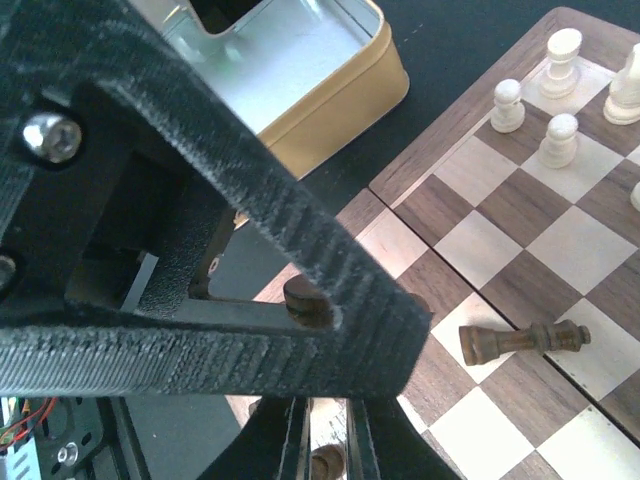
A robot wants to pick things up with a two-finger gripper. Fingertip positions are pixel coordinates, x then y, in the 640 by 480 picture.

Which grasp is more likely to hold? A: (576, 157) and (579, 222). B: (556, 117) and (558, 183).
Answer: B

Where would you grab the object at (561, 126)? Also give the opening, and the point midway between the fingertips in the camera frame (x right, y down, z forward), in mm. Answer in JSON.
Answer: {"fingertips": [[520, 155], [597, 142]], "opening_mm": 31, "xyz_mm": [113, -43, 181]}

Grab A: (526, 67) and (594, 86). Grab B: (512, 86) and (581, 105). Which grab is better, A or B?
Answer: A

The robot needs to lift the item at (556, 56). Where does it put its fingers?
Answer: [[536, 46], [583, 107]]

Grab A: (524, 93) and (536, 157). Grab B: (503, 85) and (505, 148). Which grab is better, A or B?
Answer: B

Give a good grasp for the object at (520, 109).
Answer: [[479, 110], [537, 118]]

